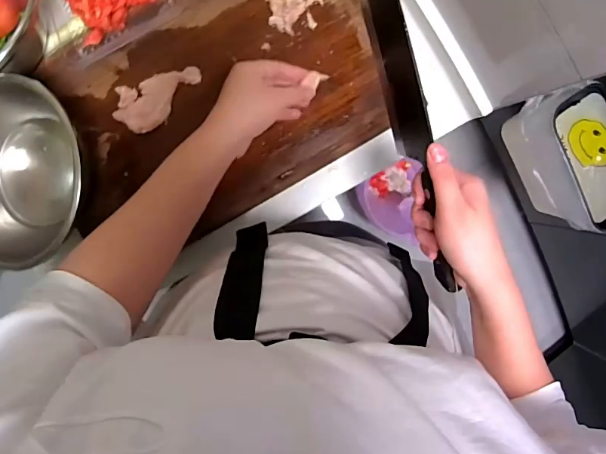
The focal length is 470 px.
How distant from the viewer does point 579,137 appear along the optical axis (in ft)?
2.512

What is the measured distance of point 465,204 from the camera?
35.1 cm

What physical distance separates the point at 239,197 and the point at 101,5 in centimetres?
28.5

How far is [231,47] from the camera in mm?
501

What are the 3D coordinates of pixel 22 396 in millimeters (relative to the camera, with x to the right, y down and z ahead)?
(-152, 101, 212)

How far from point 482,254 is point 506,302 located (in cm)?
4.8

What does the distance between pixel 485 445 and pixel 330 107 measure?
397mm

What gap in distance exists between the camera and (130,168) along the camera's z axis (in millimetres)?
510

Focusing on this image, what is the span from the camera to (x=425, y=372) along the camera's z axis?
0.255m

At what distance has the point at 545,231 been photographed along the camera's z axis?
1.219 metres

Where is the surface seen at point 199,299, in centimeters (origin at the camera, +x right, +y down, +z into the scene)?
(-9.0, 6.5, 40.2)

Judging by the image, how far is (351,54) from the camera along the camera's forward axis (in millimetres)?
511

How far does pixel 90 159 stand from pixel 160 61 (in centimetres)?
14.2

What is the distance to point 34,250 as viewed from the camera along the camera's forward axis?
0.434 metres

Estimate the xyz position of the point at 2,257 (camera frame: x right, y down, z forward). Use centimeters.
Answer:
(-32.9, 4.5, 43.8)

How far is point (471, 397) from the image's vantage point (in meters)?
0.245
